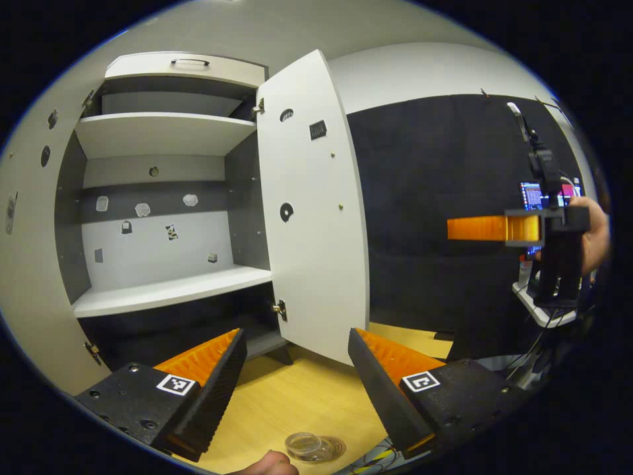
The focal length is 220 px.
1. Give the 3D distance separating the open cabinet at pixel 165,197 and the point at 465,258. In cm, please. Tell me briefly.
Approximately 160.7 cm.
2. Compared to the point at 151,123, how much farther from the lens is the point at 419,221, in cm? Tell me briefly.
Roughly 94.1 cm.
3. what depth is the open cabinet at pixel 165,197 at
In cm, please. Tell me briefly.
Estimated at 51.5 cm.
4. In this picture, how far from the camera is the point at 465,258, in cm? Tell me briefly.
I'd estimate 113.5 cm.
